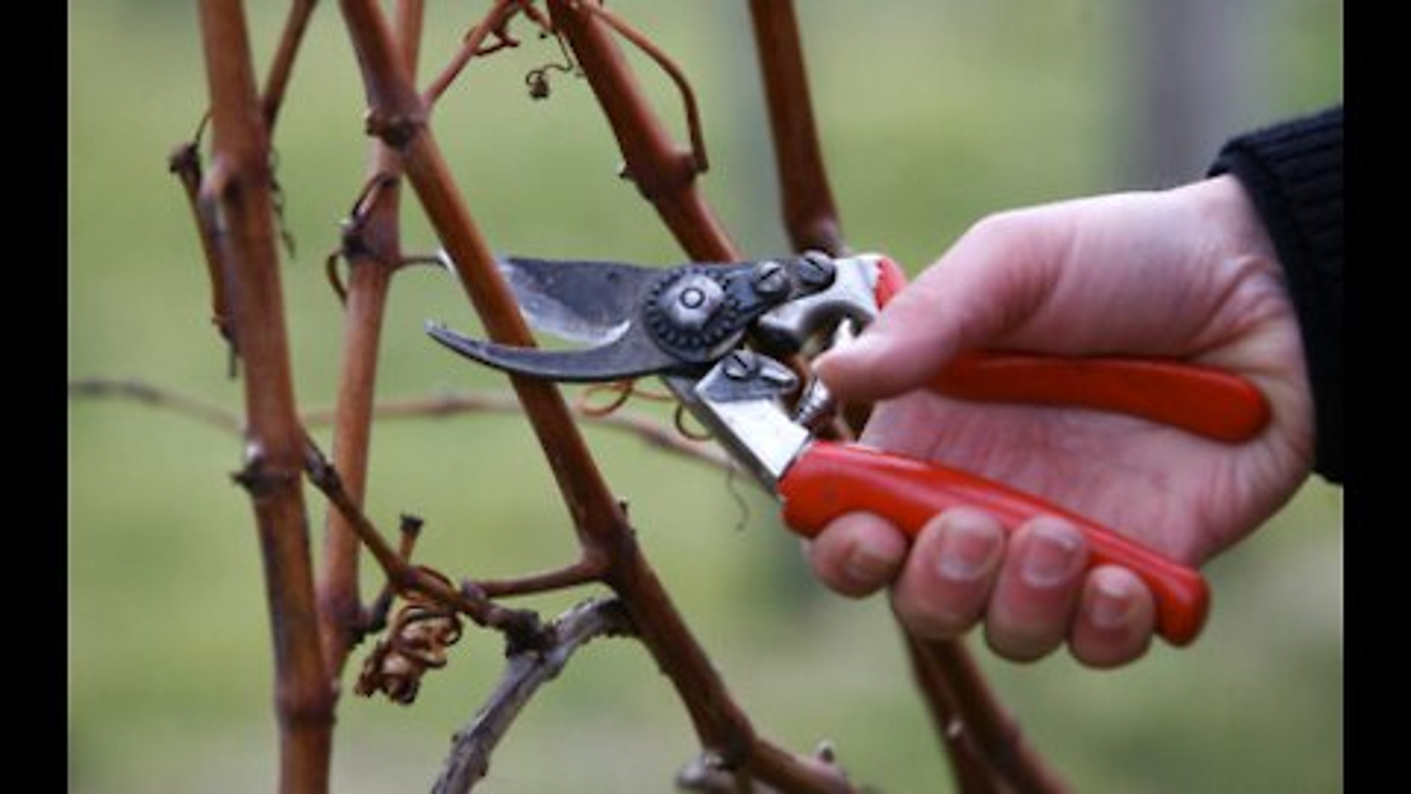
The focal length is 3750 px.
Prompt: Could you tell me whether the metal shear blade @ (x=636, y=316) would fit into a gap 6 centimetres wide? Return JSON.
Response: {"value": true}

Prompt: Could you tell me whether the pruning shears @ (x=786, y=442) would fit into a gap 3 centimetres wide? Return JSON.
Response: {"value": false}

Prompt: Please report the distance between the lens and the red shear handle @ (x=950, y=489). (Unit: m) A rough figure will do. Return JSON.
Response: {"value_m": 0.92}

